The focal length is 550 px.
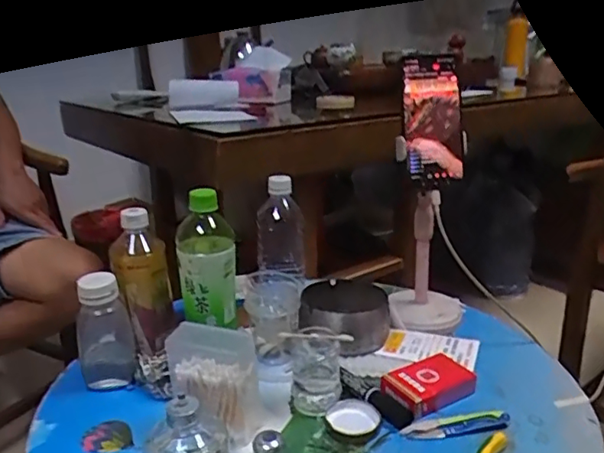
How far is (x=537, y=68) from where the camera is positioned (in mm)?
1604

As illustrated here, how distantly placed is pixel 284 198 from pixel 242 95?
1.584 ft

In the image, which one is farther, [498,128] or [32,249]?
[498,128]

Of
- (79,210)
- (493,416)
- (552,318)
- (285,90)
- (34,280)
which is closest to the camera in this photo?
(493,416)

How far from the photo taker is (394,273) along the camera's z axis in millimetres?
1253

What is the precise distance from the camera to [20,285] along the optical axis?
3.350ft

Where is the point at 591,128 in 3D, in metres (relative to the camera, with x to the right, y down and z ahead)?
(1.075, -0.362, 2.048)

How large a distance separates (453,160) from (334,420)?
34.2 centimetres

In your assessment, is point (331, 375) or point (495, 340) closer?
point (331, 375)

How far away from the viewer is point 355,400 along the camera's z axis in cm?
57.8

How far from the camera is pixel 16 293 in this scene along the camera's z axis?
1.013 meters

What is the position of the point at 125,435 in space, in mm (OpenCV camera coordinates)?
(-175, 206, 544)

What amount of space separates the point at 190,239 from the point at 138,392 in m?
0.178

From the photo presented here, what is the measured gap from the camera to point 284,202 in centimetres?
76.2

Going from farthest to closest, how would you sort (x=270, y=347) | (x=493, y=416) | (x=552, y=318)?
(x=552, y=318)
(x=270, y=347)
(x=493, y=416)

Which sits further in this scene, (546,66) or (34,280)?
(546,66)

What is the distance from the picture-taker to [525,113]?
191.9cm

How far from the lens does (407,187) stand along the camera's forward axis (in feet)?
4.269

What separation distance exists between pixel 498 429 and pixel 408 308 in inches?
9.07

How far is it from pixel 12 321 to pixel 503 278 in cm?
158.4

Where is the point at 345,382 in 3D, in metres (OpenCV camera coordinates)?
(0.048, 0.172, 0.606)

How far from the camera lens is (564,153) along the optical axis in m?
2.018

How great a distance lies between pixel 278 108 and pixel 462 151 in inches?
25.99
